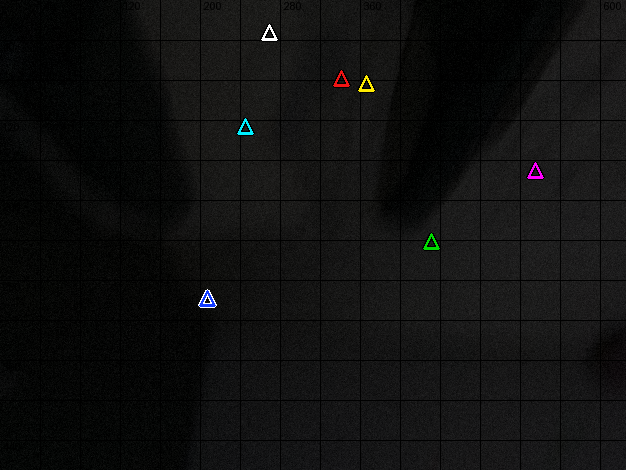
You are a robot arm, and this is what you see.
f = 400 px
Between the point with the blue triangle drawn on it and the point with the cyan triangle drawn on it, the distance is 784 mm.
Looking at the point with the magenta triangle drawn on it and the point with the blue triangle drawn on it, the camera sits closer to the point with the magenta triangle drawn on it.
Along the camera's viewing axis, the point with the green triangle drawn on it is 812 mm out.
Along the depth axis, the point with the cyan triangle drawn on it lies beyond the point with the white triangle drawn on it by 62 mm.
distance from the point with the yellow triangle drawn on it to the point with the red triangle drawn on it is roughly 32 mm
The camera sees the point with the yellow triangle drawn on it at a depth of 510 mm.
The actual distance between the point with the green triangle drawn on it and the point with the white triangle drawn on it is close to 583 mm.
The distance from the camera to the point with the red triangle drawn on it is 506 mm.
